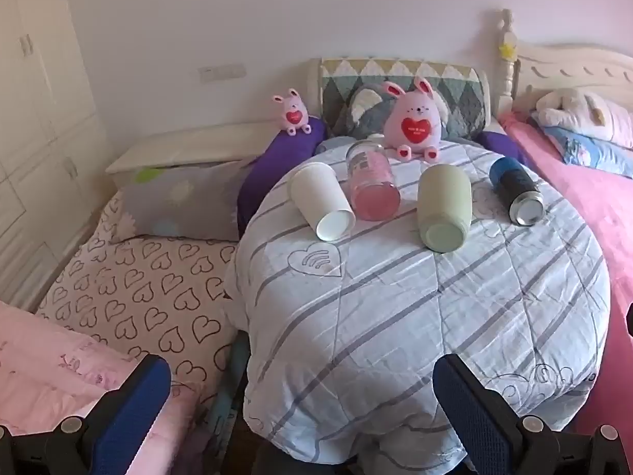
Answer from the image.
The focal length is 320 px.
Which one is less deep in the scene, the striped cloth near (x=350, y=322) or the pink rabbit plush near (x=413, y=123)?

striped cloth

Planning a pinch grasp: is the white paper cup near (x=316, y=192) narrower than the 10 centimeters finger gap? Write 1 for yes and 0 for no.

1

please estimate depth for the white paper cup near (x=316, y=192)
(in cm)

39.4

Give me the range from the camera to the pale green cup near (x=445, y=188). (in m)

0.360

